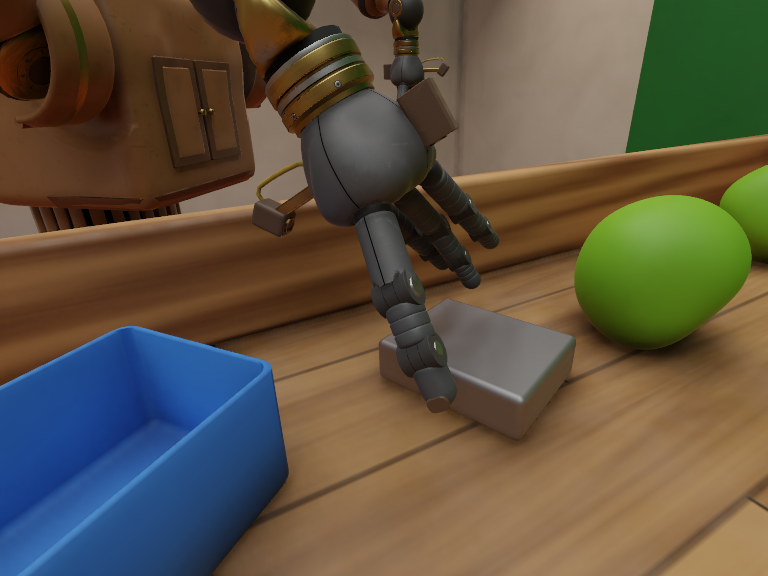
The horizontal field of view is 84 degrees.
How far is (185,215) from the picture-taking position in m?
0.36

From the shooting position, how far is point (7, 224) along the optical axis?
2.34 m

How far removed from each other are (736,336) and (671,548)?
261 millimetres

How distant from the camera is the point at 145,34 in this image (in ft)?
2.08

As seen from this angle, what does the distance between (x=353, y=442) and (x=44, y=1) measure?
602 mm

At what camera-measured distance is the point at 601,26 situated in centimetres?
229.7

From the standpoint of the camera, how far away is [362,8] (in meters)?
0.95

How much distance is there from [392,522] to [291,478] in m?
0.07

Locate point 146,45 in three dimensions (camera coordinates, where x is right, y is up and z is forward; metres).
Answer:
(-0.351, 0.359, 0.636)

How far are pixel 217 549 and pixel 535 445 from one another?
19.1 centimetres

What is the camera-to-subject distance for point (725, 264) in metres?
0.31

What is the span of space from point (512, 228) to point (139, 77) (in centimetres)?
58.0

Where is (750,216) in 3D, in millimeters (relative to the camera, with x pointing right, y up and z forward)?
(436, 85, 511)

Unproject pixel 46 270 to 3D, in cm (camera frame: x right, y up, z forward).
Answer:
(-24.7, 1.3, 31.4)

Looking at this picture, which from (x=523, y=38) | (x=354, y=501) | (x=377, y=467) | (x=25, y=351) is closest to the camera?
(x=354, y=501)

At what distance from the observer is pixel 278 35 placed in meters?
0.21

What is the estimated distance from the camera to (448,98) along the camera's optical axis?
132.09 inches

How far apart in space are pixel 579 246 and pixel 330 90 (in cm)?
48.4

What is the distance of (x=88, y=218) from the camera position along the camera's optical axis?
2.657 ft

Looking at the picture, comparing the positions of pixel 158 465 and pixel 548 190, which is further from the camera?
pixel 548 190

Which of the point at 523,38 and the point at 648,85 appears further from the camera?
the point at 523,38

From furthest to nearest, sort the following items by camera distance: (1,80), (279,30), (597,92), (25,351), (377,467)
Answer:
(597,92), (1,80), (25,351), (377,467), (279,30)

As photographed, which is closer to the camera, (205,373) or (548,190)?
(205,373)
